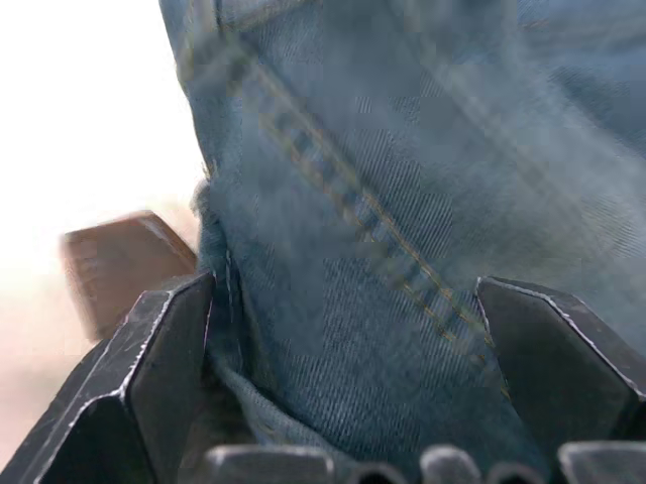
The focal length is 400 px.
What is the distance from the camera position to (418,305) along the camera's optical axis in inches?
3.98

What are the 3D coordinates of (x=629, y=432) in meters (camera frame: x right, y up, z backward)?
(0.048, -0.030, -0.061)

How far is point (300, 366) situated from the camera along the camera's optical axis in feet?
0.323

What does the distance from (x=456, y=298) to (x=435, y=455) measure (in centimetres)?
4.7

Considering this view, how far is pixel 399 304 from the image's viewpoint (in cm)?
10.1

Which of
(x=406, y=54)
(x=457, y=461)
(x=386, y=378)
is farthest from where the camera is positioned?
(x=406, y=54)

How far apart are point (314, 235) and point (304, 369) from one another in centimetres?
3.3

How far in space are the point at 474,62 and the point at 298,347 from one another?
0.341ft

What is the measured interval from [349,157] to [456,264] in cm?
4.0

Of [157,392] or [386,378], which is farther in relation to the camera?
[386,378]

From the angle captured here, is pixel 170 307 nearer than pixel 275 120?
Yes

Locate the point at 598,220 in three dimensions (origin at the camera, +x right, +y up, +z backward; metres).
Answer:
(0.084, 0.006, -0.119)

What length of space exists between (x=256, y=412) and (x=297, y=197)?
0.177ft

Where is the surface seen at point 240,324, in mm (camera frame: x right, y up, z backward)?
(-21, -22, -105)

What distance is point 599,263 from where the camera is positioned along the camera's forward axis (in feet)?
0.383

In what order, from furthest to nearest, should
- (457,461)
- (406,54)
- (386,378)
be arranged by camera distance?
(406,54) → (386,378) → (457,461)

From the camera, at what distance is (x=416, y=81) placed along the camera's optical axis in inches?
4.64

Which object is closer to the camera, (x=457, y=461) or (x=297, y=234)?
(x=457, y=461)

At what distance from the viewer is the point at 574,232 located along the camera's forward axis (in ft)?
0.384

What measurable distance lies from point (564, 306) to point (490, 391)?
0.111ft

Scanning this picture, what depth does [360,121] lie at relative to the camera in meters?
0.109

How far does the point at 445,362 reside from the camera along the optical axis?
9.8cm

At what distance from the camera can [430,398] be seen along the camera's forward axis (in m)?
0.097
